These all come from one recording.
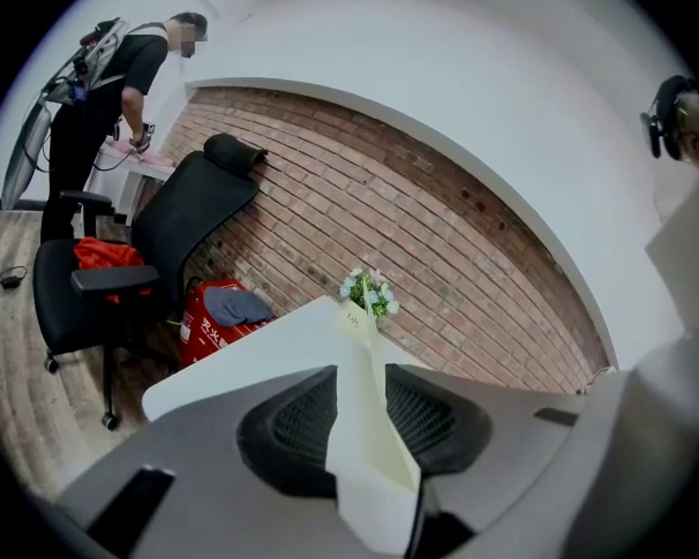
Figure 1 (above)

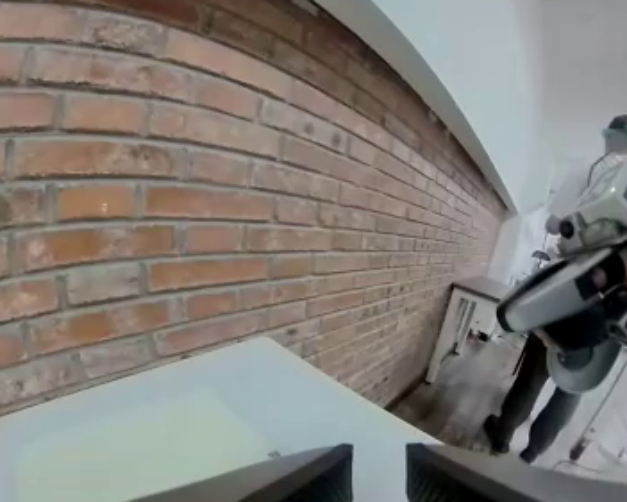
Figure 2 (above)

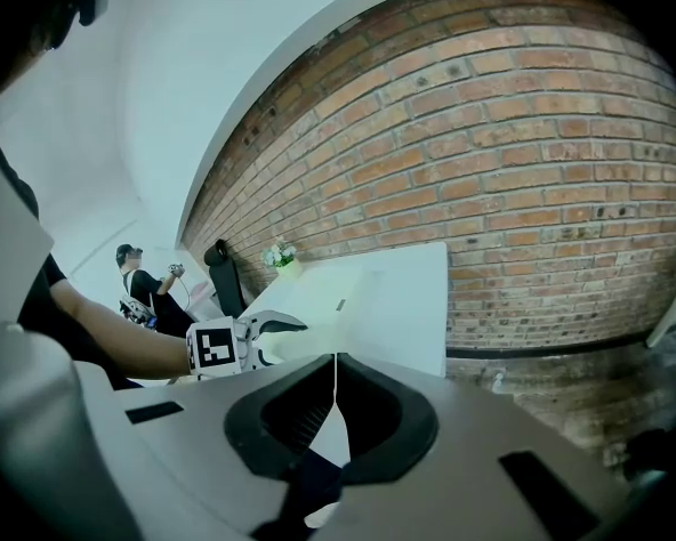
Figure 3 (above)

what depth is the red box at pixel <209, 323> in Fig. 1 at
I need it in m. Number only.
0.566
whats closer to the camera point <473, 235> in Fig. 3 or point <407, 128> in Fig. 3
point <407, 128> in Fig. 3
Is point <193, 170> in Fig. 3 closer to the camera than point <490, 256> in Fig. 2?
yes
